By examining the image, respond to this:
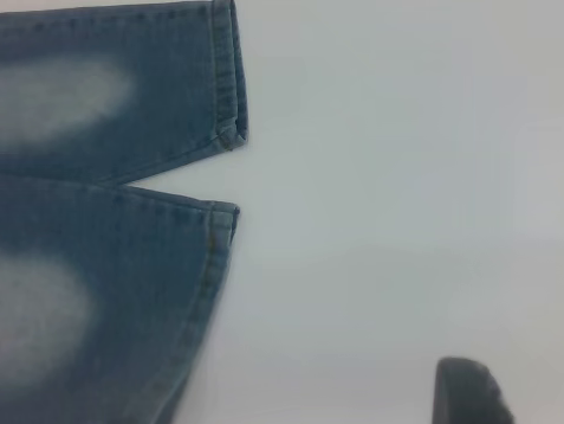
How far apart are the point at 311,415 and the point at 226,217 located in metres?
0.16

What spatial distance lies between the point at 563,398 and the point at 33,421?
32.1 cm

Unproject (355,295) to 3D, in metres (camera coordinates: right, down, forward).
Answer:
(0.049, 0.056, 0.479)

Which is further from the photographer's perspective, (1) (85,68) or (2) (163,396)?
(1) (85,68)

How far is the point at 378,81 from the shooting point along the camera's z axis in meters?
0.59

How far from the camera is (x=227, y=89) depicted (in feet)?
1.97

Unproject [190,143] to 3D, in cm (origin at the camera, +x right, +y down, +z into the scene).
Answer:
(-7.2, -5.4, 57.4)

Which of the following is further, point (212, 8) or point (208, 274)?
point (212, 8)

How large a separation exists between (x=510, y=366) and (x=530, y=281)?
0.06 meters

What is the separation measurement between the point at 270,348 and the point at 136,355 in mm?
87

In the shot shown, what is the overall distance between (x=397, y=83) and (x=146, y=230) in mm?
235

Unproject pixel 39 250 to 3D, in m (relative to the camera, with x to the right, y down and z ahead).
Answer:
(-0.175, 0.028, 0.526)

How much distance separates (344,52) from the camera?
0.61 meters

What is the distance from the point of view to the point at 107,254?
0.52 meters

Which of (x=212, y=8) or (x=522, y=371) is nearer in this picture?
(x=522, y=371)

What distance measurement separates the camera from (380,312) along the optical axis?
1.542ft

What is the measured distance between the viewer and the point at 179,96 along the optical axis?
605 millimetres

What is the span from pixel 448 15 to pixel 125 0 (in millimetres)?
301

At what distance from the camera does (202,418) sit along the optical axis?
17.40 inches

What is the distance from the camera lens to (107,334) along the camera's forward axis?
0.48m

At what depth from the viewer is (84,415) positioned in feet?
1.47
